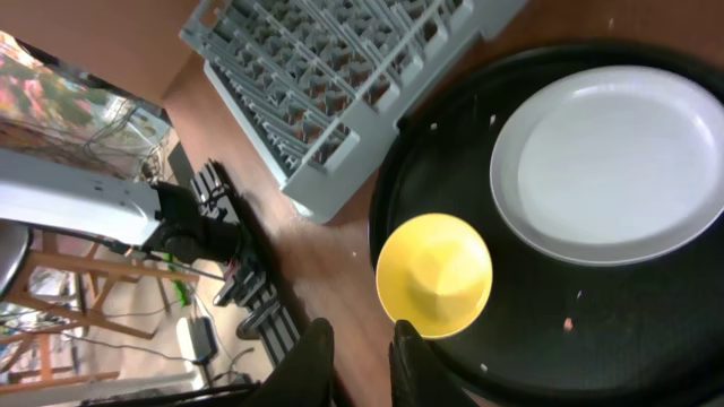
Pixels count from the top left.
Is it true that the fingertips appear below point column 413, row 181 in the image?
Yes.
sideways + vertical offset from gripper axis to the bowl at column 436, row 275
Right by 82 mm, down by 167 mm.
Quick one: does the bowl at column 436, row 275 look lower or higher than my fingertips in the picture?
Higher.
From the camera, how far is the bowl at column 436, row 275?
400 mm.
